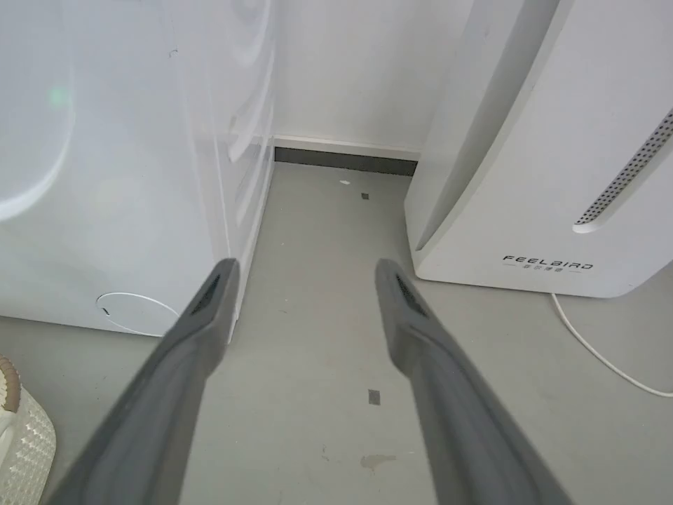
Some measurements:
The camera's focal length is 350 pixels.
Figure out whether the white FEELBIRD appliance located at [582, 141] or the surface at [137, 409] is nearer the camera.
Looks like the surface at [137, 409].
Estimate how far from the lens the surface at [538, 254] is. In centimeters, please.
It's about 56.7 centimeters away.
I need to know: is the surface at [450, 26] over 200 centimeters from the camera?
no
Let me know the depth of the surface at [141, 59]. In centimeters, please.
Around 20.0 centimeters.
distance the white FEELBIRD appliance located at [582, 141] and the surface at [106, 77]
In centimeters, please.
It's about 47.1 centimeters.
